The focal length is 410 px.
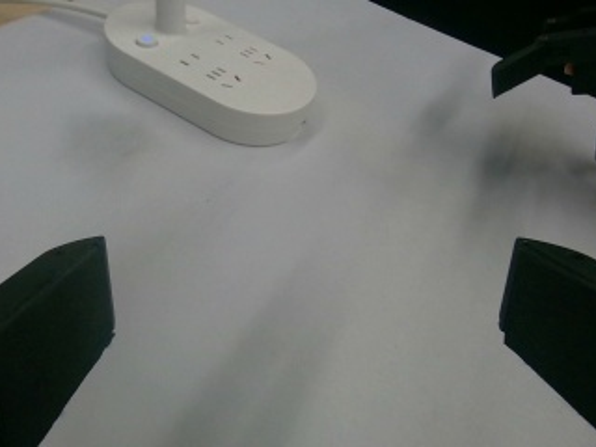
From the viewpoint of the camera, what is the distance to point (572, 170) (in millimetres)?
379

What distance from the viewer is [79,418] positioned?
168 mm

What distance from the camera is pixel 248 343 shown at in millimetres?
208

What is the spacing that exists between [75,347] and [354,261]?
0.20 metres

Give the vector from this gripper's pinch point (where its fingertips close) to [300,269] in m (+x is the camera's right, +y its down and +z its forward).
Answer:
(0.000, 0.020, 0.130)

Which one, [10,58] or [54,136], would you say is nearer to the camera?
[54,136]

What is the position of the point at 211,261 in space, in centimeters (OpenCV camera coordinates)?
(-5.0, 2.2, 23.1)

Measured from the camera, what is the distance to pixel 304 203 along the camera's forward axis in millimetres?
276

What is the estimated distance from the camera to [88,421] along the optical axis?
0.17 meters

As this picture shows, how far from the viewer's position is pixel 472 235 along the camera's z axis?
29.7 cm

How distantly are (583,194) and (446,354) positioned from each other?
226 mm

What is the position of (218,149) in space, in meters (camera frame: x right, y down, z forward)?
(-0.057, -0.053, 0.287)

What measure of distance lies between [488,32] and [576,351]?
1.966 ft

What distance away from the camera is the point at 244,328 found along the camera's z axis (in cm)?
21.2

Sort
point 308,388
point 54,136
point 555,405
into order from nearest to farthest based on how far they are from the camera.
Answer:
point 308,388 → point 555,405 → point 54,136

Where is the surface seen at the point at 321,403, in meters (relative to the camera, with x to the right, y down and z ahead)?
(0.011, 0.088, 0.200)

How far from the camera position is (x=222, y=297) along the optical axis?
0.721ft

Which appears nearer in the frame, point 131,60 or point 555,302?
point 555,302

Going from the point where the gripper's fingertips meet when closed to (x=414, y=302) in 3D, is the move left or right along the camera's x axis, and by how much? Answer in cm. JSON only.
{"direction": "right", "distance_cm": 6.9}

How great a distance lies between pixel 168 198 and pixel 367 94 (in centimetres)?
21.8

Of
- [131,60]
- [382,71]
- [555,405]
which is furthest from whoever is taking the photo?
[382,71]

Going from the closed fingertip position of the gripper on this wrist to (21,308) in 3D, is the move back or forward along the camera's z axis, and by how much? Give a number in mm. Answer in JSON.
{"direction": "back", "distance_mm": 55}

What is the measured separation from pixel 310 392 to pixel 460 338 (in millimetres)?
100

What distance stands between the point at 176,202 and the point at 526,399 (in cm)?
23.0

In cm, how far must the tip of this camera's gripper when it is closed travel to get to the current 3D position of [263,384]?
11.2

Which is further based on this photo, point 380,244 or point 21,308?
point 380,244

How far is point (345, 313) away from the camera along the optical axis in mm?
233
